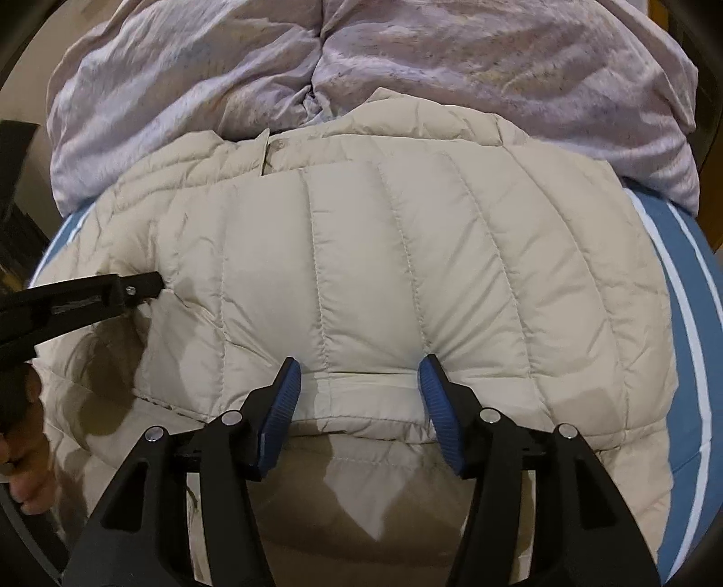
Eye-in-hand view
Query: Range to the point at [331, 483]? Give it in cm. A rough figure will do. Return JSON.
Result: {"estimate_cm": 8}
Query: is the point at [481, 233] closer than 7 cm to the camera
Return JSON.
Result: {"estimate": false}
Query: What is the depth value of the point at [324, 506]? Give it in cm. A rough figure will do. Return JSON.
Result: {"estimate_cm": 8}
